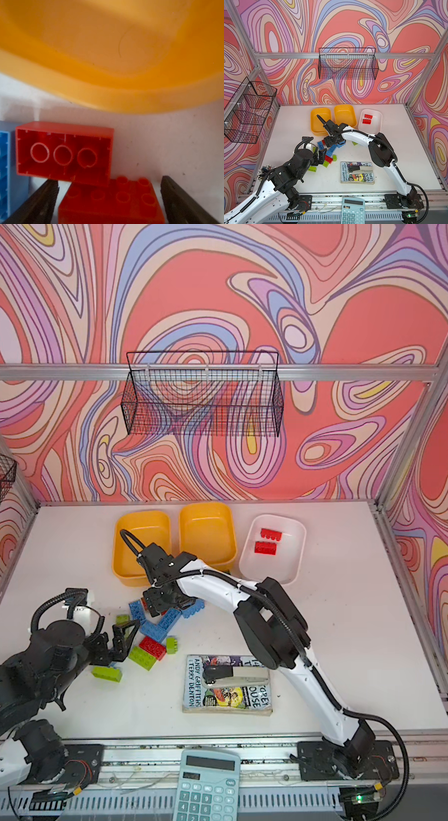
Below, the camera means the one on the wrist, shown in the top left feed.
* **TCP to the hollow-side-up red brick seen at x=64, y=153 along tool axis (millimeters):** 5
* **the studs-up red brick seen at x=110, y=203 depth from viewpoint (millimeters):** 79
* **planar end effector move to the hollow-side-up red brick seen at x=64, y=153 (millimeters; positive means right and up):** -29, 23
